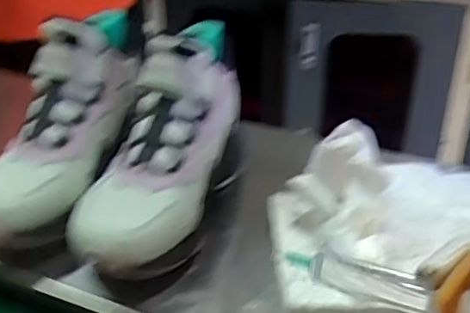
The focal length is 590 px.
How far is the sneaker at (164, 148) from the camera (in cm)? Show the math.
Edges: (222, 22), (110, 273)
Physical span parallel to the image plane ≈ 20.9 cm
Apparent span = √((222 - 110)² + (273 - 22)²) = 275 px
Distance from the camera = focal length × physical span / apparent span = 590 × 20.9 / 275 = 44.8 cm
